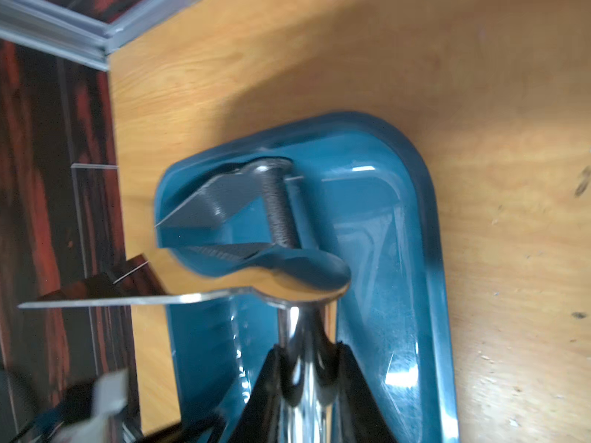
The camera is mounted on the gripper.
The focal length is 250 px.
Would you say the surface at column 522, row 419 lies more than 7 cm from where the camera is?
Yes.
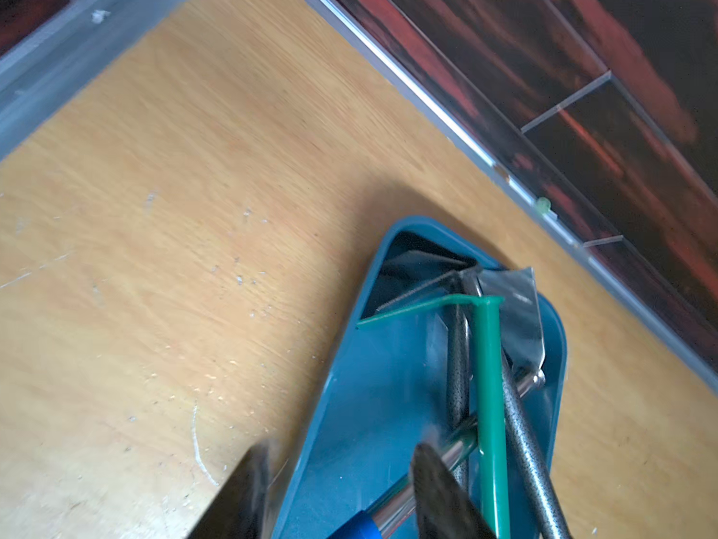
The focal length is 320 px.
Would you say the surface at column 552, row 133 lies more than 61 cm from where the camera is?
No.
